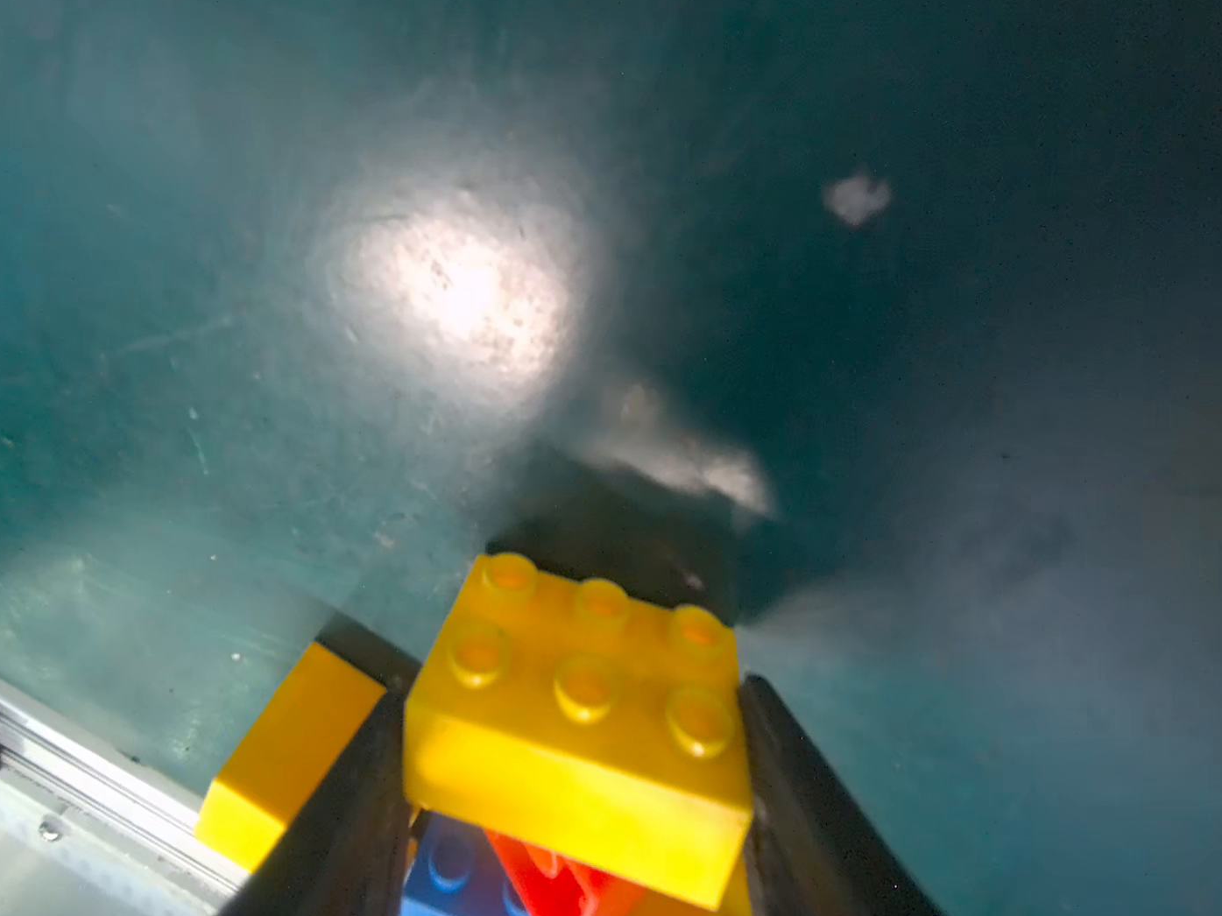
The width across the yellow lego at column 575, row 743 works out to 48 mm.
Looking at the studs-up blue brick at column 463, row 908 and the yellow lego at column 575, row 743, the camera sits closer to the yellow lego.
